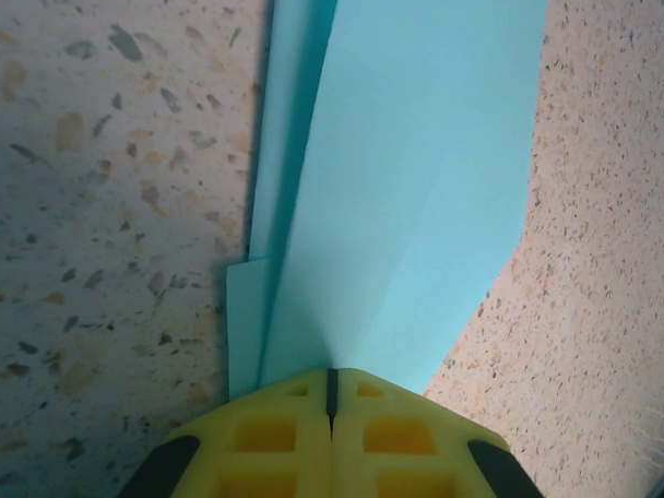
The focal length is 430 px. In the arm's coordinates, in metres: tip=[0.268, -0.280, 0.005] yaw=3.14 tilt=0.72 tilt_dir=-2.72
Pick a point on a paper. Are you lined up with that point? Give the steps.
Paper: at (407, 225)
Where the gripper would land if lowered straight down: (325, 386)
Offset right in the image ≈ 0.021 m
Offset up in the image ≈ 0.035 m
Image right, in the arm's axes = (cos(yaw), sin(yaw)) = (cos(3.14), sin(3.14)) = (-1.000, 0.002)
Image up, in the arm's axes = (-sin(yaw), cos(yaw)) = (-0.002, -1.000)
Move = offset right × image right + offset up × image up = 0.021 × (-1.000, 0.002) + 0.035 × (-0.002, -1.000) = (-0.021, -0.035) m
Goal = tip + move = (0.268, -0.280) + (-0.021, -0.035) = (0.247, -0.315) m
Length of the move = √((-0.021)² + (-0.035)²) = 0.041 m
Lined up (within 0.02 m)? 0.041 ≥ 0.02, so no
